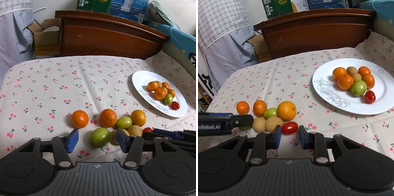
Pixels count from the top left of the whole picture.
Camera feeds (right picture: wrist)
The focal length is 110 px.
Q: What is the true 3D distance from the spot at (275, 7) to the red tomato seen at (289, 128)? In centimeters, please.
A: Roughly 42 cm
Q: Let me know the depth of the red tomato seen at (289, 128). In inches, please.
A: Roughly 6 in
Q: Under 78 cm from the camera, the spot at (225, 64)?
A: Yes
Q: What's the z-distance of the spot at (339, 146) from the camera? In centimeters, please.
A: Roughly 7 cm
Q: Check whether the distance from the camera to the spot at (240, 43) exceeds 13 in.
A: Yes
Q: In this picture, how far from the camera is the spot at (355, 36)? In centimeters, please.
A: Roughly 34 cm
